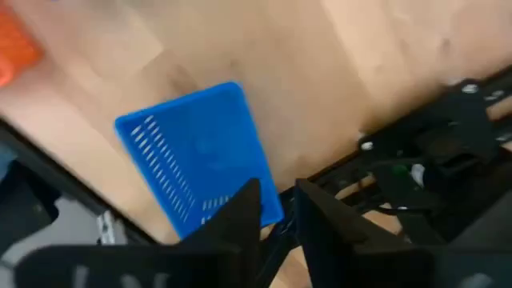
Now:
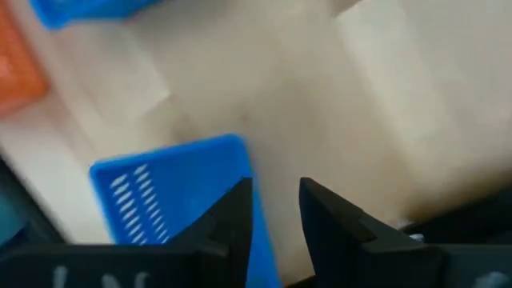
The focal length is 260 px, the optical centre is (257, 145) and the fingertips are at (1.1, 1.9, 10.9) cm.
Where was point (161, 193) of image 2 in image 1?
[169, 137]
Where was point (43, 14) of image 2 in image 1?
out of view
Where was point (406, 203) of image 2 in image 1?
[364, 119]
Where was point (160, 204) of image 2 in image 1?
[170, 146]
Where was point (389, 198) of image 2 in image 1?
[351, 117]
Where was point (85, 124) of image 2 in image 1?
[84, 82]
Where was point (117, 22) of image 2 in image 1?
out of view
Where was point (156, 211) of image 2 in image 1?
[168, 151]
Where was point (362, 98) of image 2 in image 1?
[329, 39]
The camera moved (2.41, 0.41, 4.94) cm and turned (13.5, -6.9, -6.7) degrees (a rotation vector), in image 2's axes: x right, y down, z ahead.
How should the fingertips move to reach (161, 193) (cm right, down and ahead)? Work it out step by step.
In image 1: (169, 137)
Lens distortion: small
Without the rotation = (169, 137) rotated by (-13.5, 6.9, 6.7) degrees = (200, 190)
Parallax in x = 200 - 161 = 39 px
Pixels from centre = 200 - 257 = -57 px
Depth = (focal length * move right - pixels from centre * move ahead) / parallax = (260 * 2.41 - (-57) * 4.94) / 39 = (626.6 - (-281.58)) / 39 = 908.18 / 39 = 23.3 cm
Right of the camera = (x - centre x) * depth / focal length = (161 - 257) * 23.3 / 260 = -8.6 cm
Down from the camera = (y - centre y) * depth / focal length = (193 - 145) * 23.3 / 260 = 4.3 cm
From the fingertips = (right, down, depth) - fingertips = (-8.6, 4.3, 23.3) - (1.1, 1.9, 10.9) = (-9.7, 2.4, 12.4) cm
Between the fingers? no
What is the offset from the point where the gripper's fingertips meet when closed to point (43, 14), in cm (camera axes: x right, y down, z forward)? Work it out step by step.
In image 1: out of view, so can't triangulate
Estimated depth: about 16.0 cm
Right of the camera = (x - centre x) * depth / focal length = (43 - 257) * 16.0 / 260 = -13.2 cm
Down from the camera = (y - centre y) * depth / focal length = (14 - 145) * 16.0 / 260 = -8.1 cm
From the fingertips = (right, down, depth) - fingertips = (-13.2, -8.1, 16.0) - (1.1, 1.9, 10.9) = (-14.3, -10.0, 5.1) cm
Between the fingers? no
